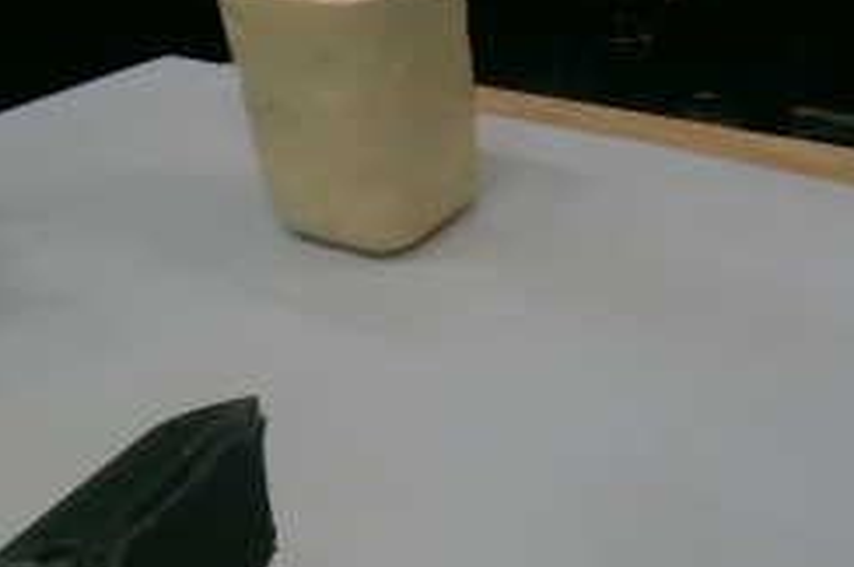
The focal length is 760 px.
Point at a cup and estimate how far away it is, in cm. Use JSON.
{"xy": [355, 103], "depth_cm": 30.0}
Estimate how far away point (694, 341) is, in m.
0.290
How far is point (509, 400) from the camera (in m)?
0.269
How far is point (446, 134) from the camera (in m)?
0.342
